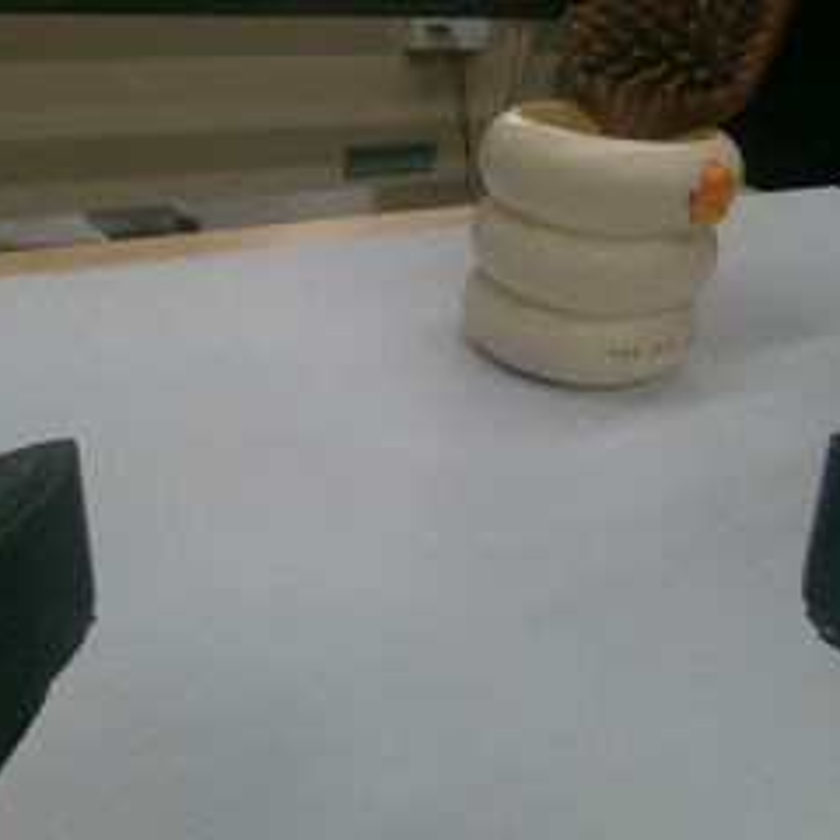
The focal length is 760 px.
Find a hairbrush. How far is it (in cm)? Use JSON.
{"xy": [663, 64], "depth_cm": 28.6}
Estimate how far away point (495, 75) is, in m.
1.566
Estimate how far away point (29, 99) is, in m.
1.244
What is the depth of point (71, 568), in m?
0.085
